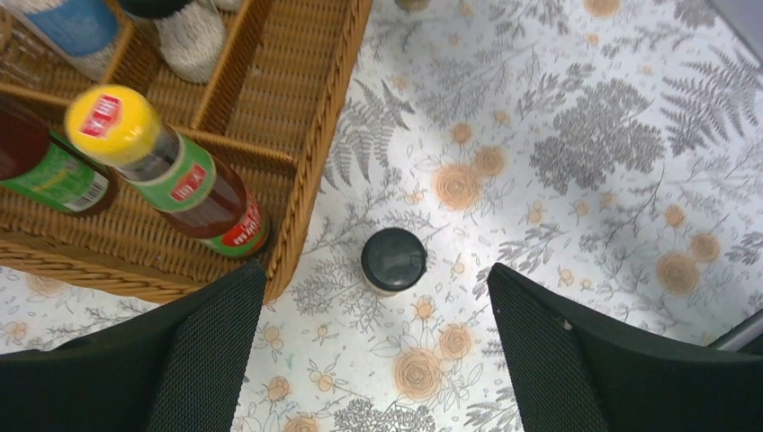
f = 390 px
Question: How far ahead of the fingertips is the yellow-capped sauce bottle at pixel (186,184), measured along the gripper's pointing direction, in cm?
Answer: 6.0 cm

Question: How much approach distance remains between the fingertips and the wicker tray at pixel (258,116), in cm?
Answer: 23.2 cm

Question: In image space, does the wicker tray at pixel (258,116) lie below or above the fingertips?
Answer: above

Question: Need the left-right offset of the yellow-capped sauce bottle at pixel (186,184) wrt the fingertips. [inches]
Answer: left 3.9 in

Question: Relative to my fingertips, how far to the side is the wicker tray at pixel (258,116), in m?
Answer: left 0.118 m

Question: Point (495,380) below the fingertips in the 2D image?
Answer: yes

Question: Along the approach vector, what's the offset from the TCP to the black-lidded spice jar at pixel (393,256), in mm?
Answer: 56 mm

